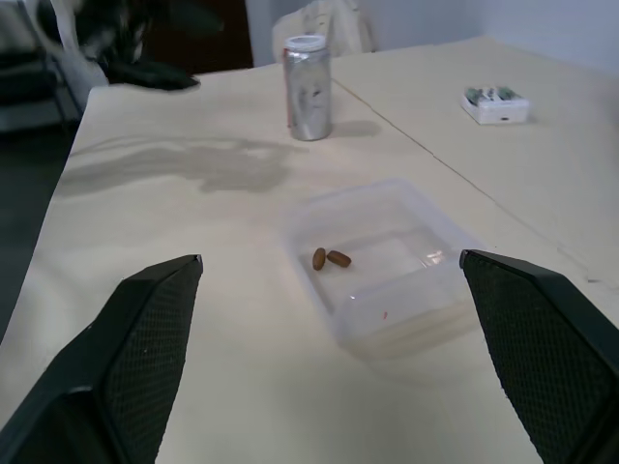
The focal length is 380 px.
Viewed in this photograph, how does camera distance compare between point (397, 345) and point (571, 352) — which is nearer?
point (571, 352)

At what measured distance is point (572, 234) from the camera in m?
0.30

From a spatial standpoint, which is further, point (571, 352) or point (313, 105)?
point (313, 105)

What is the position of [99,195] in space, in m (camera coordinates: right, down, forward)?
(-0.209, -0.036, 0.390)

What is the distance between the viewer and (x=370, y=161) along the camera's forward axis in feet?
1.35

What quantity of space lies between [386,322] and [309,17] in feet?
3.95

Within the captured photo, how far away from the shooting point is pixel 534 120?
1.548ft

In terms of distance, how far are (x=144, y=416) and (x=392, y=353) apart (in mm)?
186

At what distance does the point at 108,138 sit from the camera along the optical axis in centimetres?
49.2

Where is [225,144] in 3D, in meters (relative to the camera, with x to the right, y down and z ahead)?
(-0.093, -0.105, 0.462)

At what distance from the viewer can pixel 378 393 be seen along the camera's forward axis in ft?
0.69

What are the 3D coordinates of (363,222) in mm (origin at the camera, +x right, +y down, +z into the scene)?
(51, -7, 325)

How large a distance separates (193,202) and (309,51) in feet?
0.66

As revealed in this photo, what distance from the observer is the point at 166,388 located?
76 millimetres

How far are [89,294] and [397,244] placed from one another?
0.24 meters

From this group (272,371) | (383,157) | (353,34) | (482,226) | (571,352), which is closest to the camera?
(571,352)

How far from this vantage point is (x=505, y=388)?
0.08 metres

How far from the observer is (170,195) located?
0.38 m

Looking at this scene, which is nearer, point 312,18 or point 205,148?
point 205,148

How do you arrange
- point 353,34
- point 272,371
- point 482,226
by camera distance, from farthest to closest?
point 353,34 > point 482,226 > point 272,371

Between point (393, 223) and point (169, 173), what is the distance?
245 mm

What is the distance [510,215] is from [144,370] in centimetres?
33.5

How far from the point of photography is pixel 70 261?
0.31 metres
